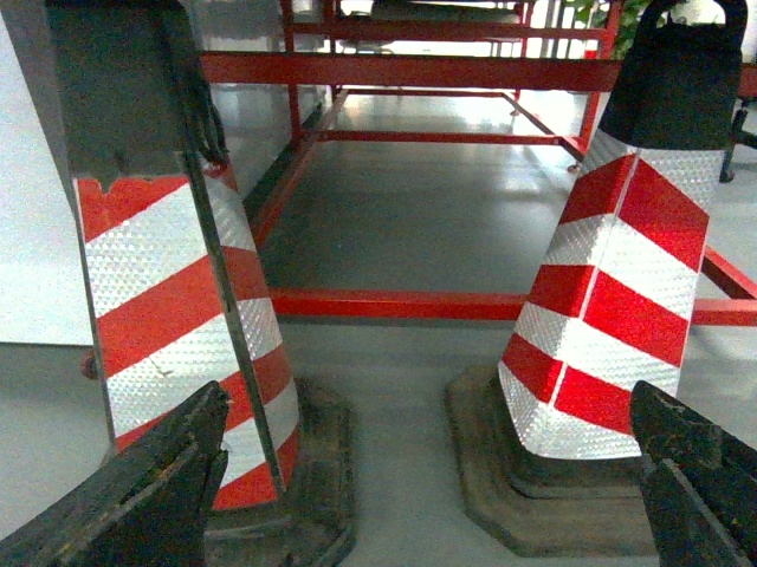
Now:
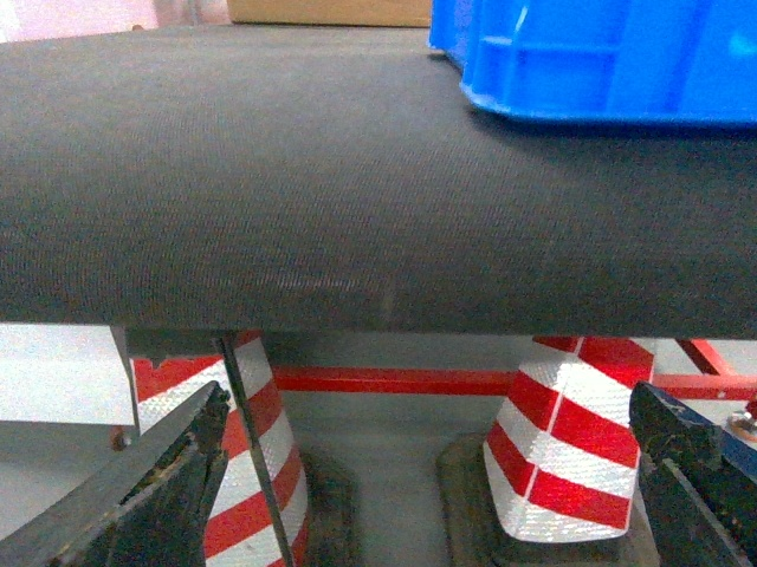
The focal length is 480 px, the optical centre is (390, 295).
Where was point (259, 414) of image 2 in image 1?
[237, 274]
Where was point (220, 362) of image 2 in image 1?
[186, 186]
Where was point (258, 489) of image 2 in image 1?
[236, 368]
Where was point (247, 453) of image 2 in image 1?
[222, 317]
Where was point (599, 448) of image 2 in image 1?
[639, 338]
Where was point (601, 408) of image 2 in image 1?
[644, 285]
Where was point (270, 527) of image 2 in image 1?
[251, 421]
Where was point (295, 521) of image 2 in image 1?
[282, 426]
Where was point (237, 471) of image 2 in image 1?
[209, 343]
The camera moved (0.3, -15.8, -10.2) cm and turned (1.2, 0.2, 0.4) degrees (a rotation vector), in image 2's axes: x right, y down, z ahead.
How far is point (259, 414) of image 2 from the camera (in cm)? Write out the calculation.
Same point in image 1: (237, 274)
Lens distortion: small
Without the rotation = (237, 274) rotated by (-1.2, -0.2, -0.4) degrees = (235, 285)
Disparity in y = 285 - 414 = -129 px
Pixels from centre = 285 - 295 = -10 px
Depth = (focal length · move down - pixels from centre · move ahead) / disparity = (480 · (-15.8) - (-10) · (-10.2)) / (-129) = (-7584 - 102) / (-129) = -7686 / (-129) = 59.6 cm
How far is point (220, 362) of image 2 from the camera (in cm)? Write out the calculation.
Same point in image 1: (186, 186)
Lens distortion: small
Without the rotation = (186, 186) rotated by (-1.2, -0.2, -0.4) degrees = (184, 198)
Disparity in y = 198 - 362 = -164 px
Pixels from centre = 198 - 295 = -97 px
Depth = (focal length · move down - pixels from centre · move ahead) / disparity = (480 · (-15.8) - (-97) · (-10.2)) / (-164) = (-7584 - 989.4) / (-164) = -8573.4 / (-164) = 52.3 cm
